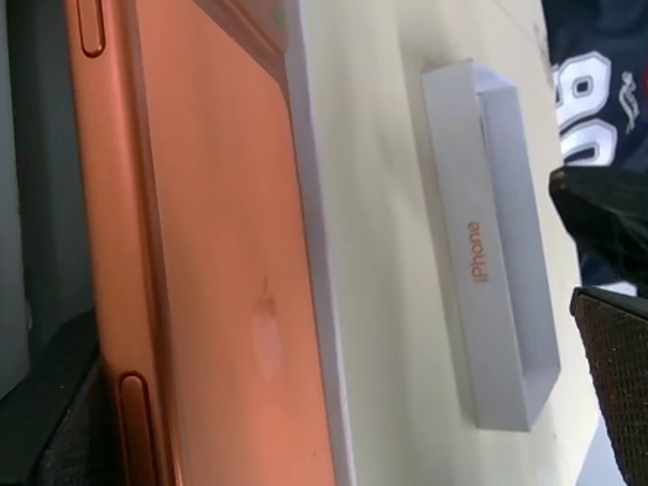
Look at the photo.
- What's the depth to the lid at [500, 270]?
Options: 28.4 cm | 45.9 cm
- 28.4 cm
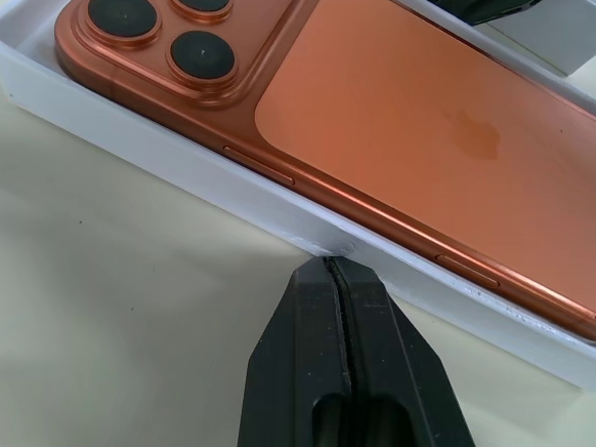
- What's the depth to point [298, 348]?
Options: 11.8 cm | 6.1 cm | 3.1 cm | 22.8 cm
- 6.1 cm
